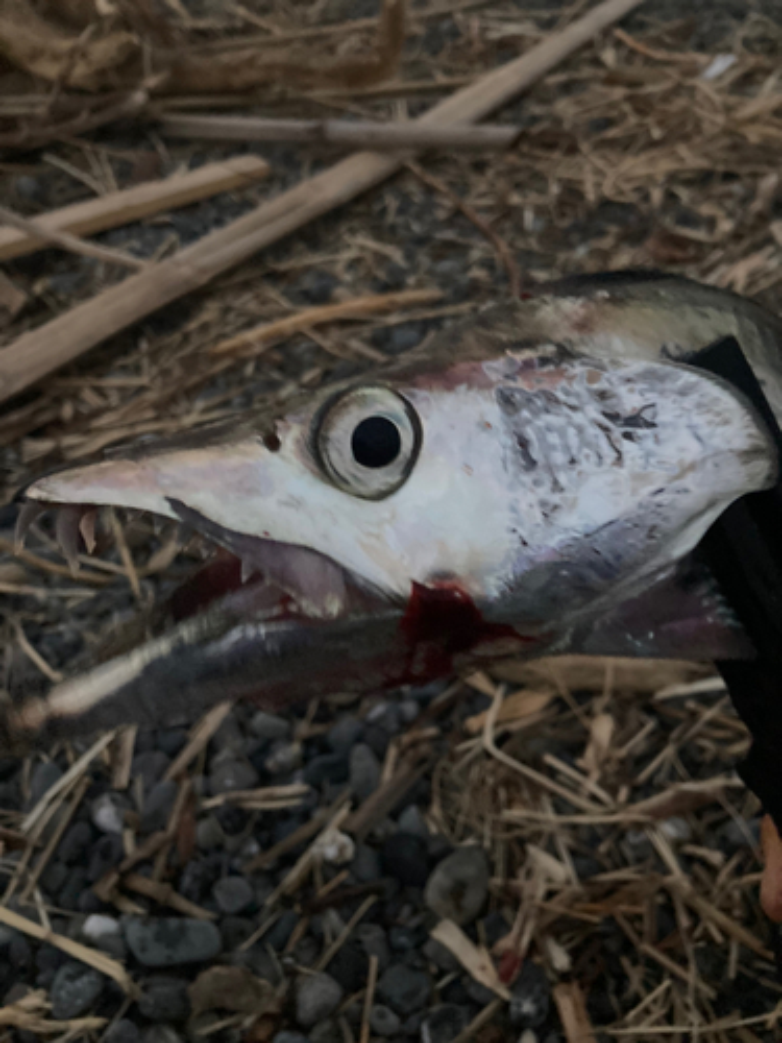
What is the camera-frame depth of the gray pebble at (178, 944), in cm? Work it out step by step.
Edge pixels: (125, 941), (221, 941)
Real span across the view ≈ 3.2 cm
Span in pixels = 221 − 125 = 96 px
Focal length ≈ 870 px
Distance from the camera = focal length × real span / span in pixels = 870 × 3.2 / 96 = 29.0 cm
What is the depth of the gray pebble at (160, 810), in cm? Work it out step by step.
Edge pixels: (164, 780), (148, 834)
Real span across the view ≈ 2.1 cm
Span in pixels = √((164 − 148)² + (834 − 780)²) = 56 px
Distance from the camera = focal length × real span / span in pixels = 870 × 2.1 / 56 = 32.6 cm
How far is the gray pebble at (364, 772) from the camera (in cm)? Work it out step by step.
Edge pixels: (361, 743), (361, 801)
Real span across the view ≈ 2.2 cm
Span in pixels = 801 − 743 = 58 px
Distance from the camera = focal length × real span / span in pixels = 870 × 2.2 / 58 = 33.0 cm
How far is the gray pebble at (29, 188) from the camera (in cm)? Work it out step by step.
Edge pixels: (12, 187), (42, 187)
Real span across the view ≈ 2.2 cm
Span in pixels = 42 − 12 = 30 px
Distance from the camera = focal length × real span / span in pixels = 870 × 2.2 / 30 = 63.8 cm
